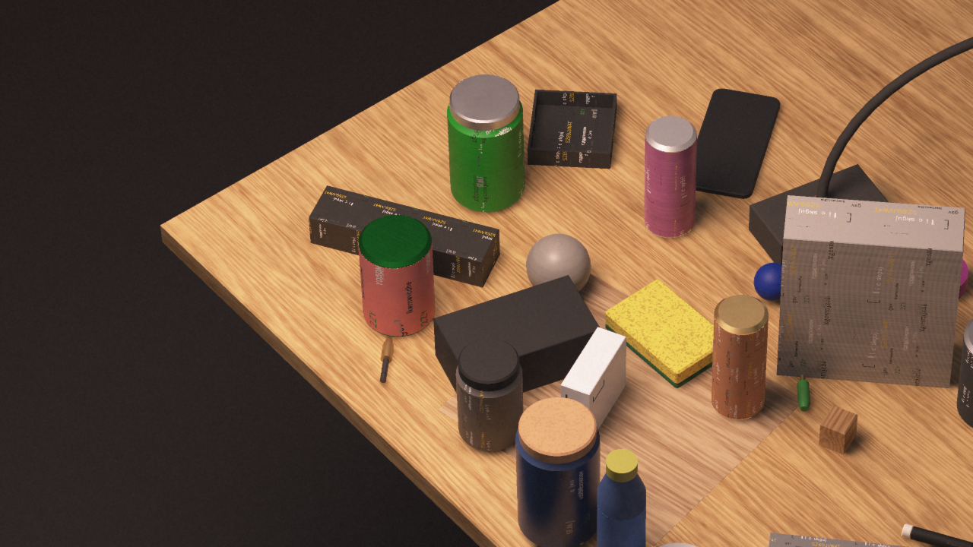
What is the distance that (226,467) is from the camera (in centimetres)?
468.0

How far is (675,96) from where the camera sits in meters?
3.92

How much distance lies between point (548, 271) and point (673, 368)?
16.8 cm

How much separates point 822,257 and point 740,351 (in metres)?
0.12

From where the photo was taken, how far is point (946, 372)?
3.61 meters

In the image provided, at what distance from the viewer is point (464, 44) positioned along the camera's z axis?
17.127ft

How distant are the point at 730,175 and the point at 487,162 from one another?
0.880 feet

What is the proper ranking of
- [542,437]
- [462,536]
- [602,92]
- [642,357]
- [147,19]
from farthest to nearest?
[147,19] > [462,536] > [602,92] > [642,357] > [542,437]

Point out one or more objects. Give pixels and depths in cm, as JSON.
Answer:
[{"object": "tray", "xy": [572, 129], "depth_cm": 388.9}, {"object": "ball", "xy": [558, 260], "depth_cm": 367.5}]

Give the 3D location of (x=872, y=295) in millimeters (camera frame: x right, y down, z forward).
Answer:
(377, 22, 3541)

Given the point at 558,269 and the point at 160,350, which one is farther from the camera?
the point at 160,350

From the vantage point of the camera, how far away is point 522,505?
11.384ft

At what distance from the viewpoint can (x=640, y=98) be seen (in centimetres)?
392.4

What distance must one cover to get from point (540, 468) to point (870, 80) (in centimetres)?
75.5

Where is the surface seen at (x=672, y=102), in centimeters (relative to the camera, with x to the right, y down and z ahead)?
(20.1, -18.6, 391.8)

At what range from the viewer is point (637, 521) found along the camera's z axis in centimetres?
341.5

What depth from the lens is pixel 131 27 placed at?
526.2 centimetres

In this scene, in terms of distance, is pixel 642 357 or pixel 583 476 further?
pixel 642 357
